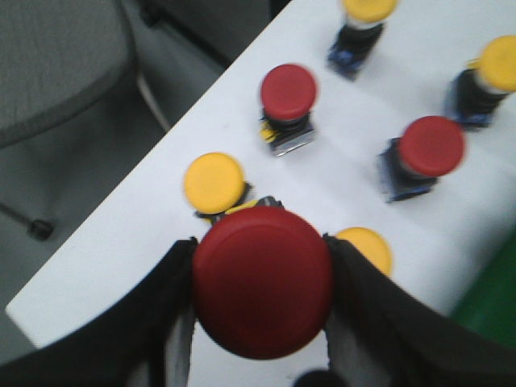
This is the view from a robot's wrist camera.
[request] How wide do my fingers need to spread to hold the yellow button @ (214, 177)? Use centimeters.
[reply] 3.7
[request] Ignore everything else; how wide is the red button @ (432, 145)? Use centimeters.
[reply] 3.5
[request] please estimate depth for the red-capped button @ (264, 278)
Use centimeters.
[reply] 10.6
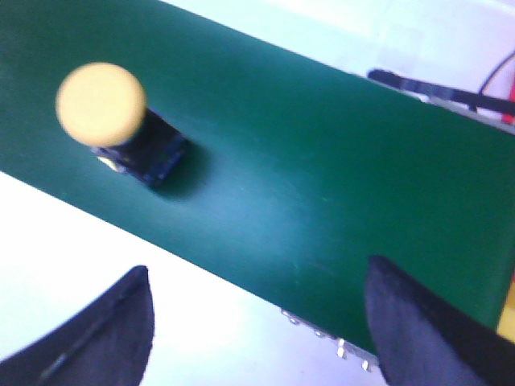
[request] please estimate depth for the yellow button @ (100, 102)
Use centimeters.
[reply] 17.2
